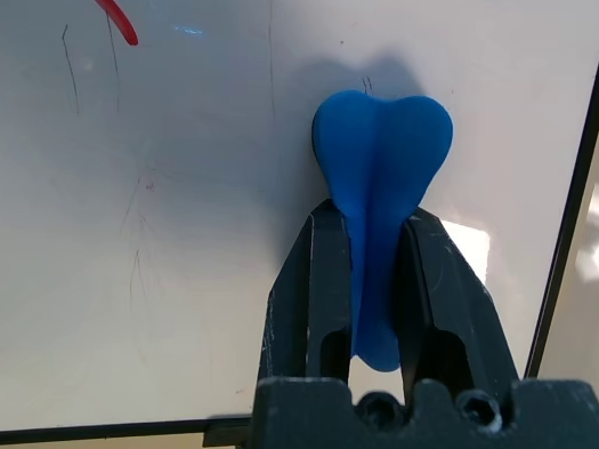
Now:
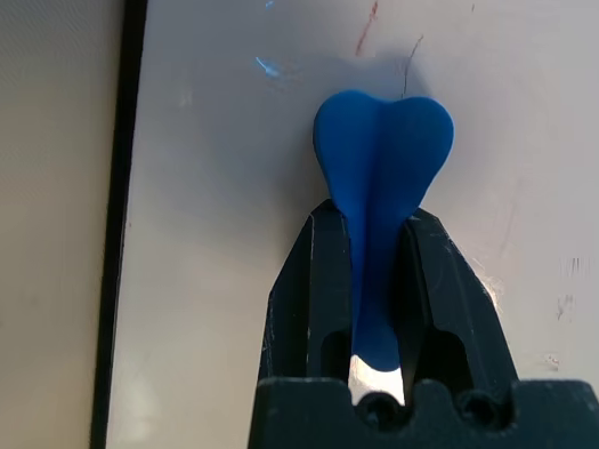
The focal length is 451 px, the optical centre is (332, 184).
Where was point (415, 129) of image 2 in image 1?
moved
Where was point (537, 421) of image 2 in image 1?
on the gripper
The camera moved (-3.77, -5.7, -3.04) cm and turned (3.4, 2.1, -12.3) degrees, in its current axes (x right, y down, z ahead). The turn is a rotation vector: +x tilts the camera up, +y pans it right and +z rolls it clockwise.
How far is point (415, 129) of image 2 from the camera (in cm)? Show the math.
Same point in image 1: it moved, so can't triangulate
Estimated depth ≈ 11.1 cm
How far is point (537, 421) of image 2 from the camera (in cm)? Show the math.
Same point in image 1: it moves with the camera, so can't triangulate
Estimated depth ≈ 6.0 cm
